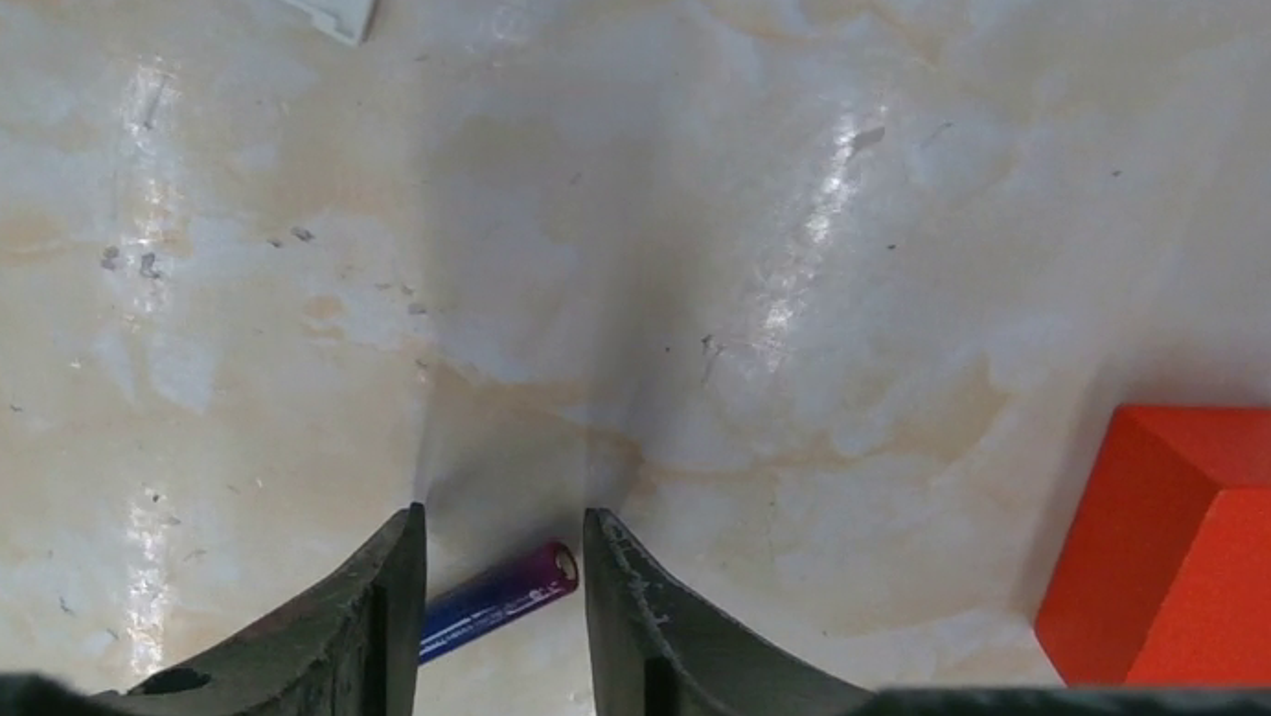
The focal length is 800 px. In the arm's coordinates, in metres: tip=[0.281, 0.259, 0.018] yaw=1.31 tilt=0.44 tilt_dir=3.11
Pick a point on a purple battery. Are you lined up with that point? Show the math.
Purple battery: pixel (497, 595)
Where the gripper would land: (505, 512)
Gap right in the picture ≈ -0.001 m
Gap up in the picture ≈ -0.017 m
Picture right, in the arm's axes = (cos(yaw), sin(yaw)) = (cos(1.31), sin(1.31)) = (0.258, 0.966)
Picture up, in the arm's axes = (-sin(yaw), cos(yaw)) = (-0.966, 0.258)
Move = gap right × picture right + gap up × picture up = -0.001 × (0.258, 0.966) + (-0.017) × (-0.966, 0.258) = (0.016, -0.005) m
New position = tip + move = (0.281, 0.259) + (0.016, -0.005) = (0.297, 0.254) m
Distance to move = √(0.016² + (-0.005)²) = 0.017 m
Lined up (within 0.02 m)? 0.017 < 0.02, so yes
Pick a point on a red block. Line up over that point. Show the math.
Red block: pixel (1189, 547)
Where the gripper would land: (505, 512)
Gap right in the picture ≈ 0.102 m
Gap up in the picture ≈ 0.018 m, after correcting for the viewing angle (in raw pixels, the point is below the landing spot)
Picture right, in the arm's axes = (cos(yaw), sin(yaw)) = (cos(1.31), sin(1.31)) = (0.258, 0.966)
Picture up, in the arm's axes = (-sin(yaw), cos(yaw)) = (-0.966, 0.258)
Move = gap right × picture right + gap up × picture up = 0.102 × (0.258, 0.966) + 0.018 × (-0.966, 0.258) = (0.009, 0.103) m
New position = tip + move = (0.281, 0.259) + (0.009, 0.103) = (0.290, 0.362) m
Distance to move = √(0.009² + 0.103²) = 0.103 m
Already lined up (within 0.02 m)? 0.103 ≥ 0.02, so no
